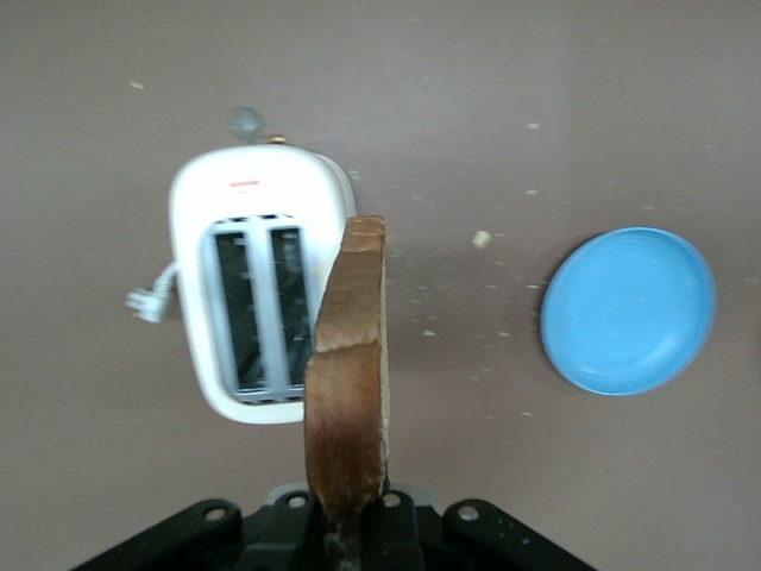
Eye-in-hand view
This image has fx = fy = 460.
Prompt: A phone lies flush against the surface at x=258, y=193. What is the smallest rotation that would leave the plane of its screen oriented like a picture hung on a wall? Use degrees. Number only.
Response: 85

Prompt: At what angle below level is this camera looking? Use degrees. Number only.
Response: 77

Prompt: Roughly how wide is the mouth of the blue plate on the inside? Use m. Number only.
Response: 0.189

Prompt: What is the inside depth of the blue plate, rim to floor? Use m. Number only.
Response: 0.018

